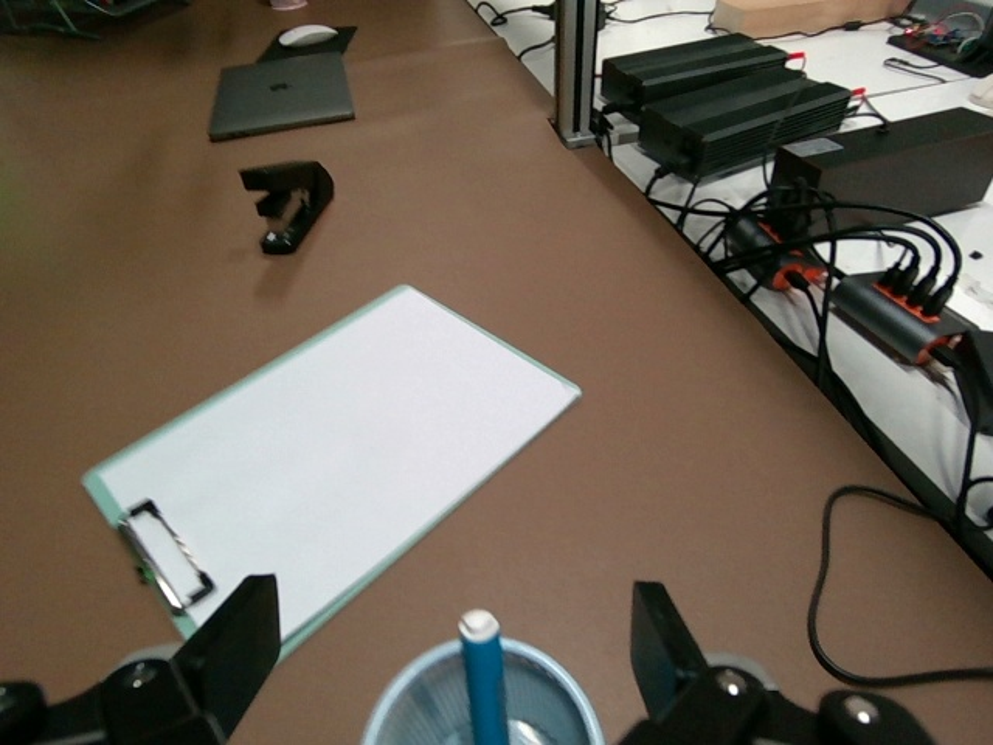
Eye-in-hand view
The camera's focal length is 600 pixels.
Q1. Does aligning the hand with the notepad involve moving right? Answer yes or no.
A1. No.

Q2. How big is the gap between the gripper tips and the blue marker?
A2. The fingertips are 7.0cm from the blue marker.

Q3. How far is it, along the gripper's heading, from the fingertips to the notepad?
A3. 26.6cm more.

